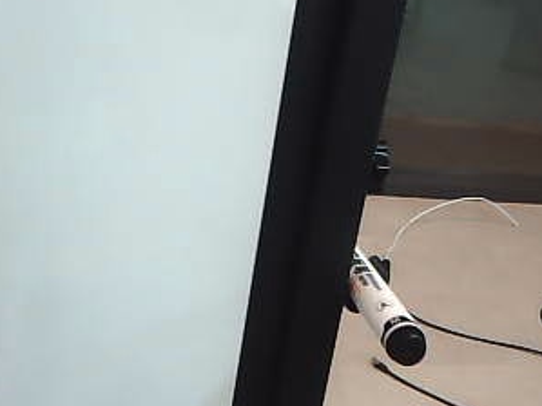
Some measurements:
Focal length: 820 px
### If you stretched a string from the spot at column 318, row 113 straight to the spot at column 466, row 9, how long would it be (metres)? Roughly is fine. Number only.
2.30

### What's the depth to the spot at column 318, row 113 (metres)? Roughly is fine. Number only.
0.30

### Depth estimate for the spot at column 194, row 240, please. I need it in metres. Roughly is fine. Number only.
0.32

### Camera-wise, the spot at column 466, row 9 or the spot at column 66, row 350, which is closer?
spot at column 66, row 350

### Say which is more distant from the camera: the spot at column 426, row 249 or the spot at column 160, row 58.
spot at column 426, row 249

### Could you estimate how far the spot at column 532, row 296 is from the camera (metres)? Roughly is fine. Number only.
2.22

